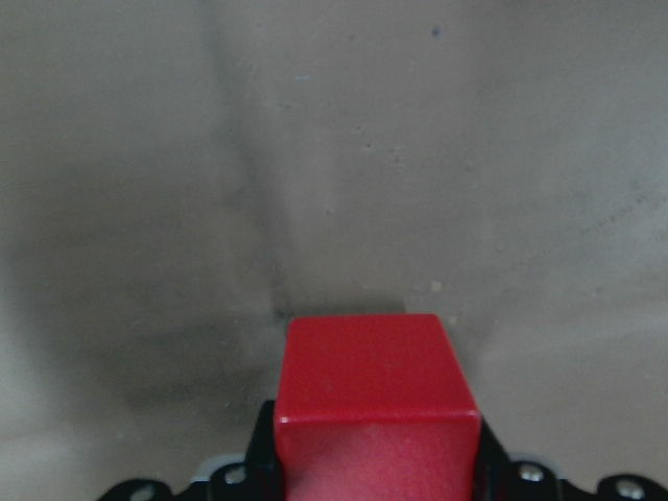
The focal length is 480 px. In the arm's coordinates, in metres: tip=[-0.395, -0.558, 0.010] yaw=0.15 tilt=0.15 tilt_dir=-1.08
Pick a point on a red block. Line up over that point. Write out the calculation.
Red block: at (377, 423)
Spot straight below the gripper: (368, 396)
Offset right in the picture ~ -0.003 m
Offset up in the picture ~ 0.025 m, after correcting for the viewing angle (in raw pixels, the point is below the landing spot)
Picture right, in the arm's axes = (cos(yaw), sin(yaw)) = (cos(0.15), sin(0.15)) = (0.989, 0.149)
Picture up, in the arm's axes = (-sin(yaw), cos(yaw)) = (-0.149, 0.989)
Move = offset right * picture right + offset up * picture up = -0.003 * (0.989, 0.149) + 0.025 * (-0.149, 0.989) = (-0.007, 0.024) m
Goal = tip + move = (-0.395, -0.558) + (-0.007, 0.024) = (-0.402, -0.534) m
Distance to move = sqrt((-0.007)**2 + 0.024**2) = 0.025 m
Already lined up (within 0.02 m)? 0.025 >= 0.02, so no
